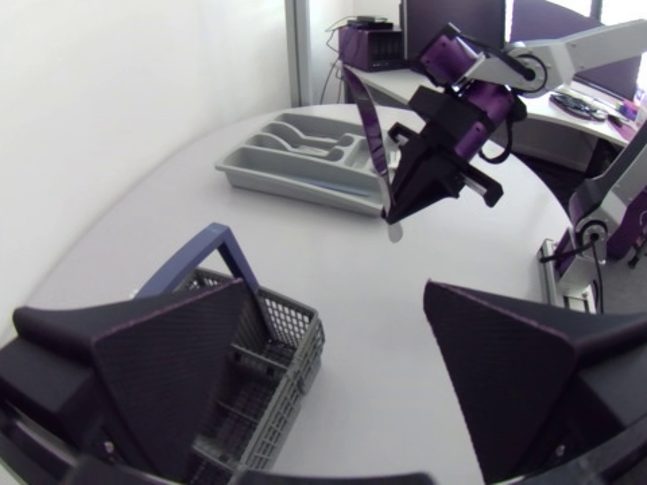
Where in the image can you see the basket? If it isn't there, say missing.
(259, 371)
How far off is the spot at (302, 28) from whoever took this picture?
approx. 74.6 centimeters
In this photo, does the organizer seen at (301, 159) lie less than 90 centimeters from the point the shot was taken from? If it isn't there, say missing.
yes
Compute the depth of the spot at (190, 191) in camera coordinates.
approx. 61.6 centimeters
